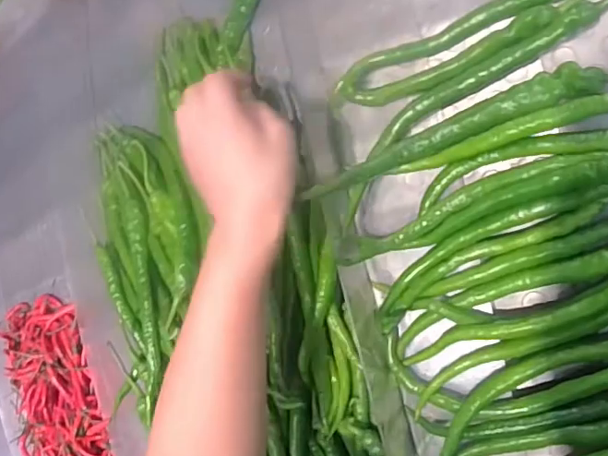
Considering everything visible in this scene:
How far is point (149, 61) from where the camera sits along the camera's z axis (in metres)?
0.65

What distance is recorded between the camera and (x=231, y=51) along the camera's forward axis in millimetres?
557

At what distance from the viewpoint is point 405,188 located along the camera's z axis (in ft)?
1.67

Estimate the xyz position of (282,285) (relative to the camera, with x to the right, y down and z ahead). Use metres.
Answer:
(-0.020, 0.054, 0.530)

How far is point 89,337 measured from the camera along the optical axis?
0.71 metres

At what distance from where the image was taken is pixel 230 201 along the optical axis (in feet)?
1.27

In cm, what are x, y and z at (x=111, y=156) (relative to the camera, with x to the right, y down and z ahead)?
(-23.3, -8.8, 64.6)

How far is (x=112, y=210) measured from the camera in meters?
0.65

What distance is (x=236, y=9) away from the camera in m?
0.56

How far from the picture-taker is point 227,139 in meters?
0.39

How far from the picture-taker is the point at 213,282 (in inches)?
14.93

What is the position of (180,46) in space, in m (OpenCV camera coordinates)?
(-0.144, -0.201, 0.598)
